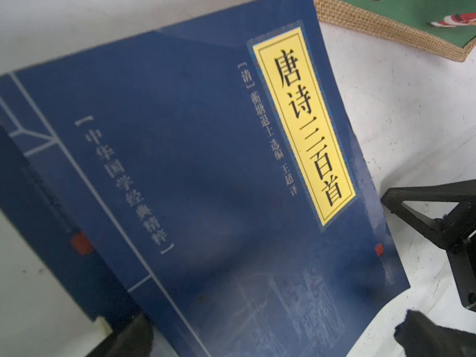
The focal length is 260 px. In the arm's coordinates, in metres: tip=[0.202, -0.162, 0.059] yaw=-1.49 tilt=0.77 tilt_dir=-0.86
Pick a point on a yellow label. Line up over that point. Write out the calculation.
Yellow label: at (283, 58)
Where the gripper would land: (243, 300)
Gap right in the image ≈ 0.020 m
Gap up in the image ≈ 0.100 m
Image right, in the arm's axes = (cos(yaw), sin(yaw)) = (cos(-1.49), sin(-1.49)) = (0.081, -0.997)
Image up, in the arm's axes = (-sin(yaw), cos(yaw)) = (0.997, 0.081)
Move = gap right * image right + gap up * image up = 0.020 * (0.081, -0.997) + 0.100 * (0.997, 0.081) = (0.101, -0.012) m
New position = tip + move = (0.202, -0.162) + (0.101, -0.012) = (0.303, -0.174) m
Length of the move = sqrt(0.101^2 + (-0.012)^2) = 0.102 m
Already lined up (within 0.02 m)? 0.102 >= 0.02, so no
